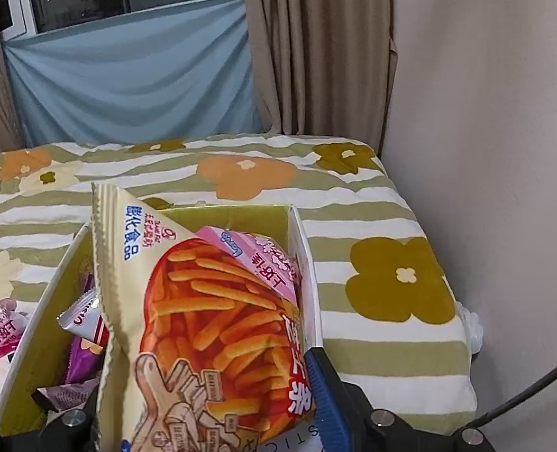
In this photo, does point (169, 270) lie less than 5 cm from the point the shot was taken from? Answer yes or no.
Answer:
No.
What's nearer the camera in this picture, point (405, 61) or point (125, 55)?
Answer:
point (405, 61)
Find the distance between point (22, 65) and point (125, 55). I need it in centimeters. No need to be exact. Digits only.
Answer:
55
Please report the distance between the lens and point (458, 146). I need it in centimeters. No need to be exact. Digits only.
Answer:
80
